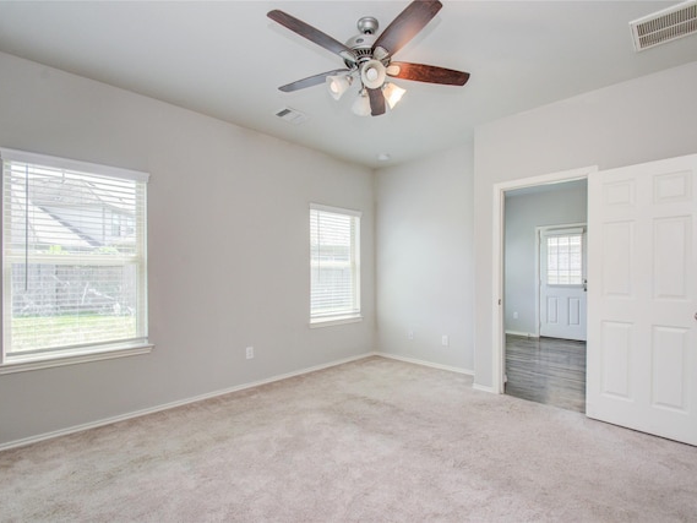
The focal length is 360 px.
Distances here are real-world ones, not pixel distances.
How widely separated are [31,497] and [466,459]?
101 inches

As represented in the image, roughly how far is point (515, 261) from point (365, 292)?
3.55 meters

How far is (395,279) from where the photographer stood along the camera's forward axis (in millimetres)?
5162

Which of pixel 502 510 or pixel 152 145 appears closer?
pixel 502 510

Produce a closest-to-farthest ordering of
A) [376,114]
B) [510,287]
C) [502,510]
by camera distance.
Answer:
[502,510] → [376,114] → [510,287]

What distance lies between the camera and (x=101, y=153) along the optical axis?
3055 mm

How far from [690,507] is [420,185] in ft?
12.9

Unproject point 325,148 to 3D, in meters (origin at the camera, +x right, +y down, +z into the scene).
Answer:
(-0.29, -1.44, 4.58)

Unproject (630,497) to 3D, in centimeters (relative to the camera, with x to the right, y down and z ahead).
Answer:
(156, 131, 192)

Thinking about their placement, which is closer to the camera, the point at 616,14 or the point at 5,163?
the point at 616,14

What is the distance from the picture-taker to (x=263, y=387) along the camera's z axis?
392cm

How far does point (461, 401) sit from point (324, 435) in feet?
4.69

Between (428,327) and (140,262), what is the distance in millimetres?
3373

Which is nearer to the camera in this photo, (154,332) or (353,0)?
(353,0)

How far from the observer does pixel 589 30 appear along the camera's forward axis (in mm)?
2248

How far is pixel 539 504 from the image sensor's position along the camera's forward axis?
6.21ft

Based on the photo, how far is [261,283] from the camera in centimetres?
410

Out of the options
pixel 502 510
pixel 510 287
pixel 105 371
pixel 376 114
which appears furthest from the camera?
pixel 510 287

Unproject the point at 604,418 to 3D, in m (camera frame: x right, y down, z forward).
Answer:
(2.11, 1.29, 2.86)

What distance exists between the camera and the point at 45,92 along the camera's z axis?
9.29 ft

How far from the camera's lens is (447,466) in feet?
7.48

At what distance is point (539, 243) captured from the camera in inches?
261

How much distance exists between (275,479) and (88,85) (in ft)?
10.9
